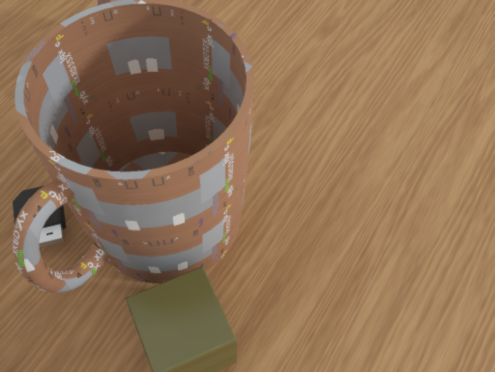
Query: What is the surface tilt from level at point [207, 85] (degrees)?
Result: 87°
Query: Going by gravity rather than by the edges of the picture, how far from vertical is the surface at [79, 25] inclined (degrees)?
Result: 2°
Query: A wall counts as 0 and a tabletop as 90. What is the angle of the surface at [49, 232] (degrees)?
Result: 89°
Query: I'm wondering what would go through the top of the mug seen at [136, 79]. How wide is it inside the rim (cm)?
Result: 9 centimeters
